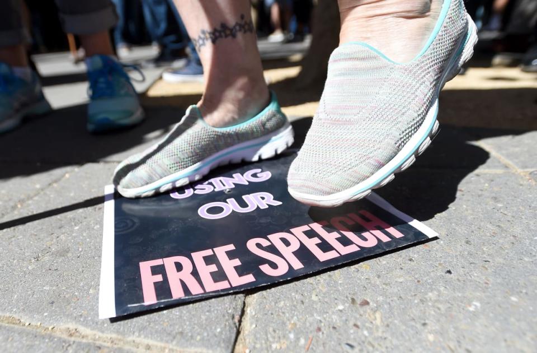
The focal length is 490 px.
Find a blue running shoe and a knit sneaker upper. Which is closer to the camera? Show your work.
Blue running shoe: at (111, 96), depth ~ 87.0 cm
Knit sneaker upper: at (194, 144), depth ~ 61.1 cm
Depths: 61.1 < 87.0
Closer to the camera: knit sneaker upper
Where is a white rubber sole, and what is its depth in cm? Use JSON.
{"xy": [409, 147], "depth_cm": 50.1}
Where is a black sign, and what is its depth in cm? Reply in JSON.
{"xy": [233, 237], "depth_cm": 49.6}
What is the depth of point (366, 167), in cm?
48.5
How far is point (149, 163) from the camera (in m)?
0.592
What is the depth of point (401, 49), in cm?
52.7
